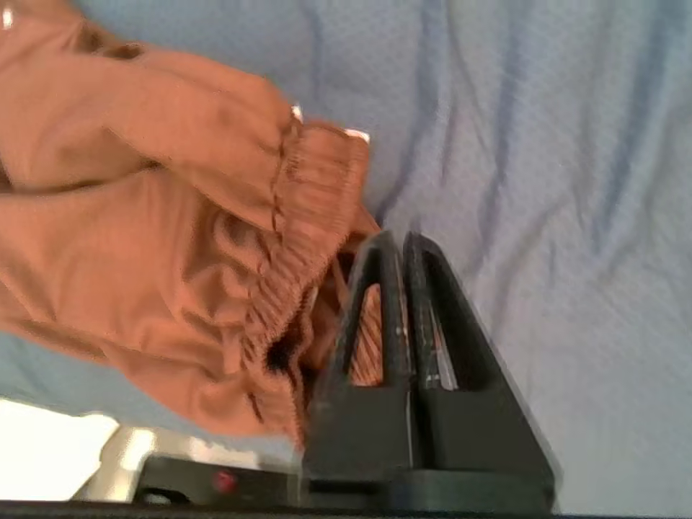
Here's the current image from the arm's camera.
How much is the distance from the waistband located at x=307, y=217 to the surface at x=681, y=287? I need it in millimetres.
201
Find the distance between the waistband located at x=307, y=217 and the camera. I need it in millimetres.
234
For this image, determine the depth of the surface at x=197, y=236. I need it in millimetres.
261
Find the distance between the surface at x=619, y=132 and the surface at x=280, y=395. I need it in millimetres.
233
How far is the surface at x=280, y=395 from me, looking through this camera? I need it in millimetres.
243
